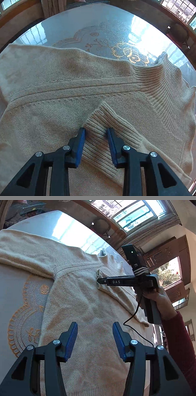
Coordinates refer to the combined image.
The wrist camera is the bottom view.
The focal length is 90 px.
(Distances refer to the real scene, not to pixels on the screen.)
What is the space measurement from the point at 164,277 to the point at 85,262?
4154mm

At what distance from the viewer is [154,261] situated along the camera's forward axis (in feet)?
7.762

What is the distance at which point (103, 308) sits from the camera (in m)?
0.260

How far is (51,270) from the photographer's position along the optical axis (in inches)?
7.26

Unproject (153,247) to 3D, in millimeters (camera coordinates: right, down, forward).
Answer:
(1639, -1509, 2071)

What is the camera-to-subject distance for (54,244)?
224mm

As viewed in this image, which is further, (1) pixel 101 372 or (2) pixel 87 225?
(2) pixel 87 225

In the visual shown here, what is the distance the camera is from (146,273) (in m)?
0.196

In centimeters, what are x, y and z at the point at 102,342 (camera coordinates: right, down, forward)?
(1.1, 10.6, 20.4)

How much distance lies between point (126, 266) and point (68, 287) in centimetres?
59.2

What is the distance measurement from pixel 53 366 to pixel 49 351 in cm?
1.7

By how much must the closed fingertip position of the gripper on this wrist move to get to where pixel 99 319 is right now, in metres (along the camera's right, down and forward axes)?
(0.009, 0.015, 0.100)

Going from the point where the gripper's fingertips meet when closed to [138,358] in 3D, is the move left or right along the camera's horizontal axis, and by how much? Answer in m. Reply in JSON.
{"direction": "right", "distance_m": 0.037}

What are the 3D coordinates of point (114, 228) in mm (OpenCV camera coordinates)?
(450, -1798, 1871)

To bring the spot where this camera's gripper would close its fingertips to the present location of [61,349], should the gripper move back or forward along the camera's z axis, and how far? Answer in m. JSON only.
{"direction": "back", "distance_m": 0.062}

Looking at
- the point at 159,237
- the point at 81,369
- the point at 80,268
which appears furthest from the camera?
the point at 159,237

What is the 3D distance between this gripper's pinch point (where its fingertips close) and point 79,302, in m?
0.092

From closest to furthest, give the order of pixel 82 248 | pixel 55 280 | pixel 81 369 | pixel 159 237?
1. pixel 81 369
2. pixel 55 280
3. pixel 82 248
4. pixel 159 237

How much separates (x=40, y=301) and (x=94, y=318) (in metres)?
0.131

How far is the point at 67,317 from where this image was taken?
0.572 ft

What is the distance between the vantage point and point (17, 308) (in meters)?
0.109

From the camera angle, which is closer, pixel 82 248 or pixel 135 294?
pixel 82 248

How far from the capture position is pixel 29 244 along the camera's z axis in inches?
6.20

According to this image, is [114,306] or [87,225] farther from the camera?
[87,225]

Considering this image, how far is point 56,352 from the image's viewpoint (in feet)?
0.201

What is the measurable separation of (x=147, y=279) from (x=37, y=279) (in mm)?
241

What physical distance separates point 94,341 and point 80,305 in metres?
0.089
